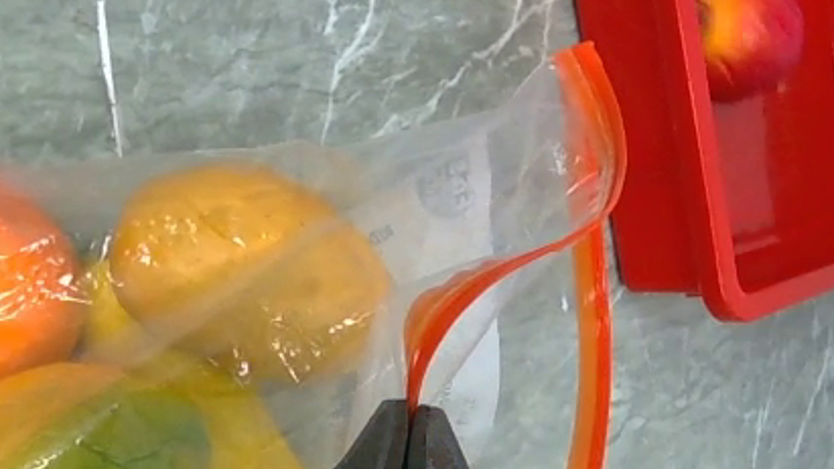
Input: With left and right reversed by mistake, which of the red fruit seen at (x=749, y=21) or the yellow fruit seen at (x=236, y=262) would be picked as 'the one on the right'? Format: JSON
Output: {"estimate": "the yellow fruit"}
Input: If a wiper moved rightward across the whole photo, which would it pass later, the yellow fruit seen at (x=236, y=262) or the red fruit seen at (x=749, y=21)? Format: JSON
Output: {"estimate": "the red fruit"}
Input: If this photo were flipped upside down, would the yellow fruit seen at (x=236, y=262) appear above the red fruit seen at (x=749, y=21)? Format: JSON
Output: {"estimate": "yes"}
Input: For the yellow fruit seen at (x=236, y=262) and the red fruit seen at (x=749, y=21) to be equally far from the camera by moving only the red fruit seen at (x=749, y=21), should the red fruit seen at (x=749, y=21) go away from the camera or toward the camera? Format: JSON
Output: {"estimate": "toward the camera"}
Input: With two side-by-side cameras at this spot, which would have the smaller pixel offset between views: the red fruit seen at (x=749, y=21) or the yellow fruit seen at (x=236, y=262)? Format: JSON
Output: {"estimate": "the red fruit"}
